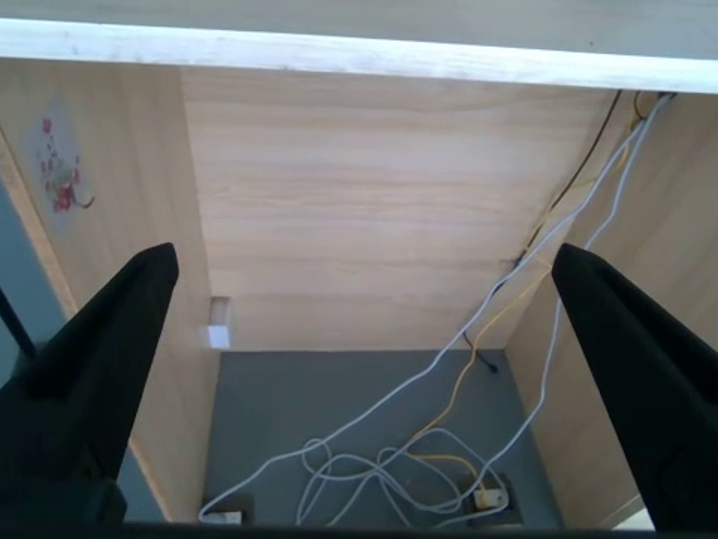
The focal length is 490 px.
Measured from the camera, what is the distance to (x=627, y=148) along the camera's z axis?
3.075ft

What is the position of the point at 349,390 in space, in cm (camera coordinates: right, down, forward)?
(-2.4, 30.6, 126.2)

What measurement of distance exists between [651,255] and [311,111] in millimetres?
622

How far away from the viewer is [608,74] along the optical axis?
266 mm

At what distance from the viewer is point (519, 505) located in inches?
45.04

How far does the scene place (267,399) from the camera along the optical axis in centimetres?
122.3

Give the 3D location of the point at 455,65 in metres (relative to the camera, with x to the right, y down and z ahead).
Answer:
(0.047, -0.099, 0.255)

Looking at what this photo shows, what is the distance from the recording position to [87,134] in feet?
1.368

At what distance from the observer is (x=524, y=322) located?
128.9 centimetres

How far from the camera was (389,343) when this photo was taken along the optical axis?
4.393 ft

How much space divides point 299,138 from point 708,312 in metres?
0.691

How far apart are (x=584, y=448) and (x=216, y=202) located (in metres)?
0.892

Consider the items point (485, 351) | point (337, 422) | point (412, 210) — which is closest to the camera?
point (412, 210)

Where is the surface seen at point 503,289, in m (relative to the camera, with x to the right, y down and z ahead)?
(0.341, 0.053, 1.224)

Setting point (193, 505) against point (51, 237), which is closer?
point (51, 237)

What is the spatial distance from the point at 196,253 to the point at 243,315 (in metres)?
0.294

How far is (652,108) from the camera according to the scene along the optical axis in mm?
879

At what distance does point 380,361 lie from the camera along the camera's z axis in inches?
52.14

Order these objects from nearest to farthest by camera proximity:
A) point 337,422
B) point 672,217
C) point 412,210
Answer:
point 672,217 < point 412,210 < point 337,422

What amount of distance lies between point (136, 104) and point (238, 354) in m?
0.837

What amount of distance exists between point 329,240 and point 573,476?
723 millimetres

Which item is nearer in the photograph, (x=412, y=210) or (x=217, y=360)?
(x=412, y=210)

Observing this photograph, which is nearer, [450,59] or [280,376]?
[450,59]
